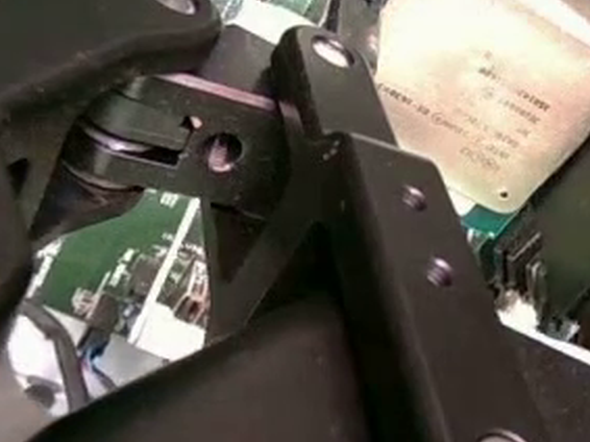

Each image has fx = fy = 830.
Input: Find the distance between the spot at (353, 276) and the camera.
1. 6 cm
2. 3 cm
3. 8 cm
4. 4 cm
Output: 3.
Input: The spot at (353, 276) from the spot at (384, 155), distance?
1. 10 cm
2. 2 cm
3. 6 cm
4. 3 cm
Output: 2.
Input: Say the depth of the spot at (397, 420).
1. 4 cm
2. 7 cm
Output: 2.
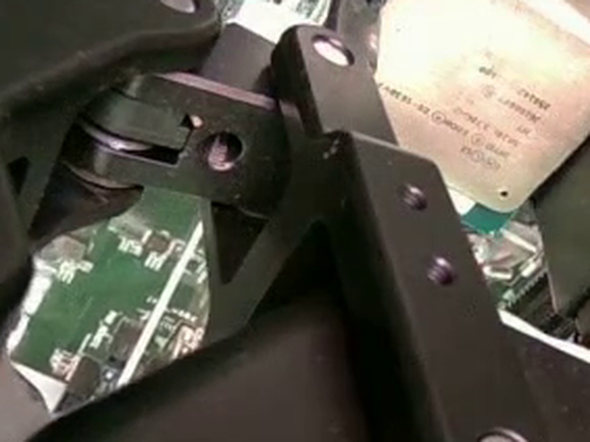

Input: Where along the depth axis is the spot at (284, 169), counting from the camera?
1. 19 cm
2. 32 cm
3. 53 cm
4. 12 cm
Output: 4.
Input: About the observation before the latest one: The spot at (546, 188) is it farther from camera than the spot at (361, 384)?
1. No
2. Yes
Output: 2.
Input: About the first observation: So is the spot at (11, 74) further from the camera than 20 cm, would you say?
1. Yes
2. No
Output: 2.
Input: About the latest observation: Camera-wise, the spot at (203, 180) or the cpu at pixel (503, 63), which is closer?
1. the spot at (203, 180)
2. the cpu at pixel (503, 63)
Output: 1.
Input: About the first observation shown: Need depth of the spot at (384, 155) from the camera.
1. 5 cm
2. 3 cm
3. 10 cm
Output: 3.
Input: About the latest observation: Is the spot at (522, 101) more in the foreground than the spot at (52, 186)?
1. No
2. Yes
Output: 1.
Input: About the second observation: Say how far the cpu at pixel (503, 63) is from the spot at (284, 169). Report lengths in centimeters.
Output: 5 cm
